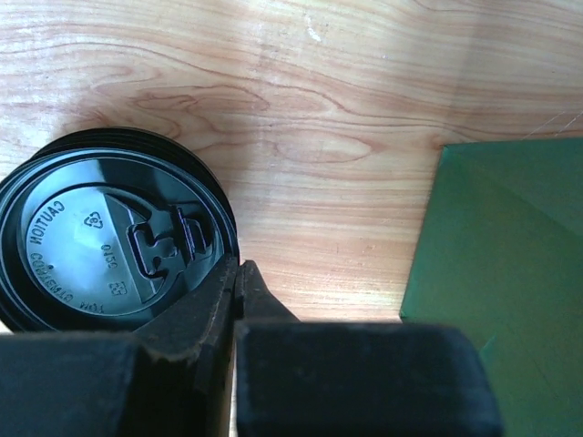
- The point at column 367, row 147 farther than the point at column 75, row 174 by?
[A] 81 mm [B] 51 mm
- [B] 51 mm
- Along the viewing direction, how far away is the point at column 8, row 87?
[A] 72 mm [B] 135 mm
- [B] 135 mm
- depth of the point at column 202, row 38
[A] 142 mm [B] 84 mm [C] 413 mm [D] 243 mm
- [A] 142 mm
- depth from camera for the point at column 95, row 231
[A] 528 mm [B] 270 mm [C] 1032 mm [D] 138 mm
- [D] 138 mm
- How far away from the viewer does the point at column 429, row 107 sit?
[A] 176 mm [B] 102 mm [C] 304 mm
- [A] 176 mm
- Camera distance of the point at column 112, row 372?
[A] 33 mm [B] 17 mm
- [A] 33 mm
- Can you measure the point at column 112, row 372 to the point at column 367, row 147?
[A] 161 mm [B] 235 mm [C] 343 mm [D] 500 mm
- [A] 161 mm
